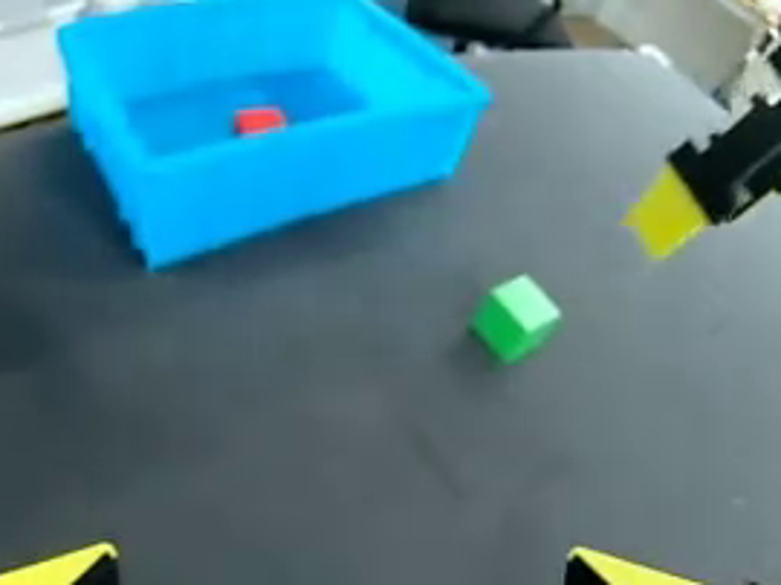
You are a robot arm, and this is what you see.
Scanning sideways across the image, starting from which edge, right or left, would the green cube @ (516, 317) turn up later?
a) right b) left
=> b
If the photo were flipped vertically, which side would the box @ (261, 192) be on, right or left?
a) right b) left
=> b
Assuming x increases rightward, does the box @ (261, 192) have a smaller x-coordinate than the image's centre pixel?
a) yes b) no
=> a
